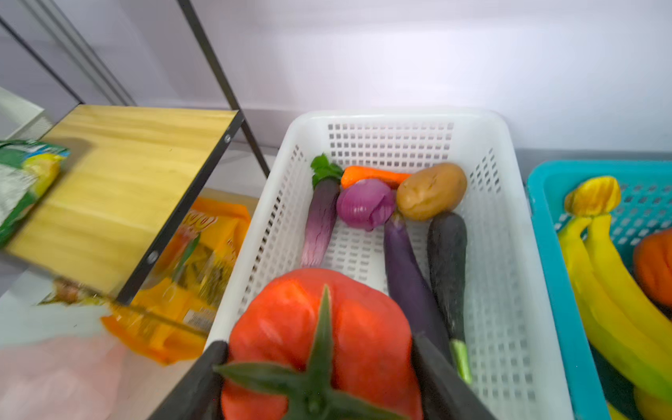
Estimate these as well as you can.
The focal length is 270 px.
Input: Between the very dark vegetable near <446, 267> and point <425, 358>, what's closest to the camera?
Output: Point <425, 358>
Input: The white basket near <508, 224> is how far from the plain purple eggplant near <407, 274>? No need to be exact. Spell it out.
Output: Ten centimetres
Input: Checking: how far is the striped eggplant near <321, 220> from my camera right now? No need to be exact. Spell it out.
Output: Thirty-five centimetres
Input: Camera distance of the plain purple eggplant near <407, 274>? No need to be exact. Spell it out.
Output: Twenty-nine centimetres
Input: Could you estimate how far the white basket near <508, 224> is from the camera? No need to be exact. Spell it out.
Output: Twenty-six centimetres
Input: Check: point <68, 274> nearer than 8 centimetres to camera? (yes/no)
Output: No
